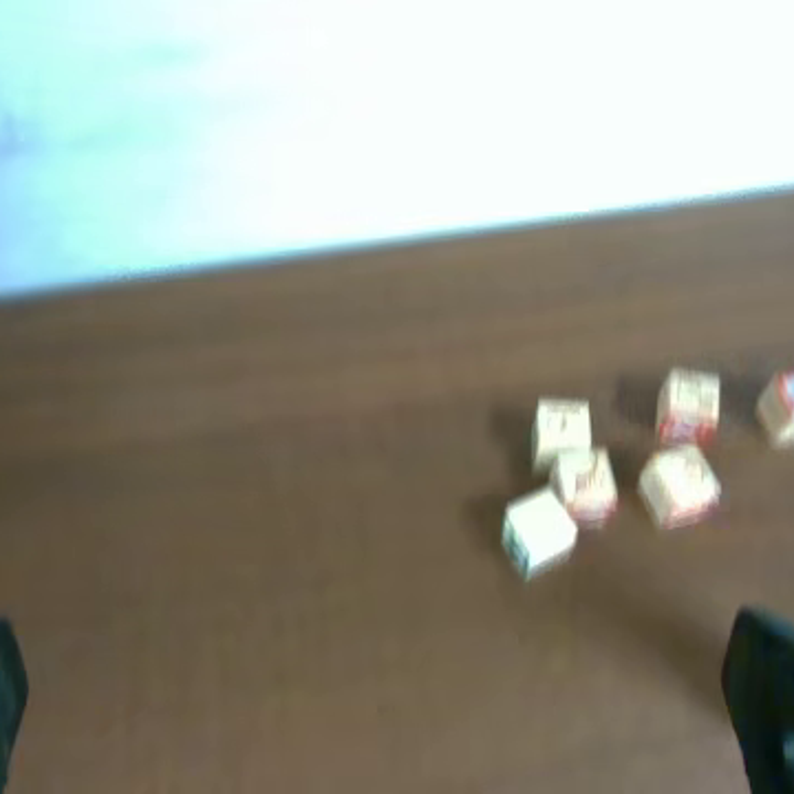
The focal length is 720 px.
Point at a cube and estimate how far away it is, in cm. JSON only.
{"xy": [541, 530], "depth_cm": 38.8}
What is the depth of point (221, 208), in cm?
53.1
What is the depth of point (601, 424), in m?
0.453
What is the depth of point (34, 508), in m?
0.443
